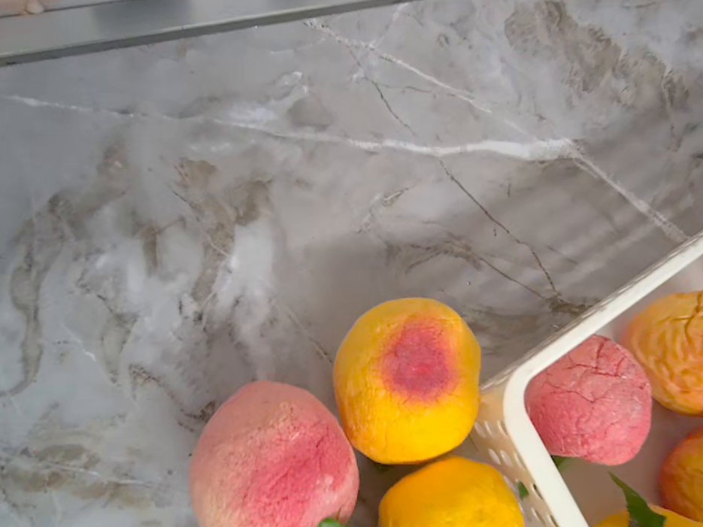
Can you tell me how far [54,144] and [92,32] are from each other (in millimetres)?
67

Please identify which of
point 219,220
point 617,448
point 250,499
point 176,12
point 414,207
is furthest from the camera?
point 176,12

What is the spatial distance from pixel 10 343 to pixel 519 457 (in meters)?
0.23

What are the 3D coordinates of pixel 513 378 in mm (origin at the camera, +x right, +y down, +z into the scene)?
(64, 43, 192)

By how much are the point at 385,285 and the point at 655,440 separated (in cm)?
17.8

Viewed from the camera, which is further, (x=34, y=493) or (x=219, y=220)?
(x=219, y=220)

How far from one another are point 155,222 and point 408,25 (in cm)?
18.8

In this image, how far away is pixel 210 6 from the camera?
1.046 ft

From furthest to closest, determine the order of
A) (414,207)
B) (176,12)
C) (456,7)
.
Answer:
(456,7) > (176,12) > (414,207)

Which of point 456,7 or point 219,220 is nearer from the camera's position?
point 219,220

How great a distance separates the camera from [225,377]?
24.9cm

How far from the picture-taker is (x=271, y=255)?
271 millimetres

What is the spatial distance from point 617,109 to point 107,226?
1.045ft

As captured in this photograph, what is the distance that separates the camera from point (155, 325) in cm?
25.0

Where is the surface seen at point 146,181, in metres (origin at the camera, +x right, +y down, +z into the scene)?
(-0.102, -0.036, 0.270)

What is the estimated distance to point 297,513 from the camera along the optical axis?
0.578ft

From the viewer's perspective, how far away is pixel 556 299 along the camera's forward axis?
29.4cm

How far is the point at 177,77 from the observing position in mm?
290

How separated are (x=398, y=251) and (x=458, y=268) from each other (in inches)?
1.43

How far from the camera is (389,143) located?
0.30 metres

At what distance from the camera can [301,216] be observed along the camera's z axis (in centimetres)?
28.0

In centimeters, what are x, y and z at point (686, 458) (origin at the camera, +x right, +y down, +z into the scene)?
(17.6, 9.6, 24.4)

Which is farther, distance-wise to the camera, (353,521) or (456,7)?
(456,7)
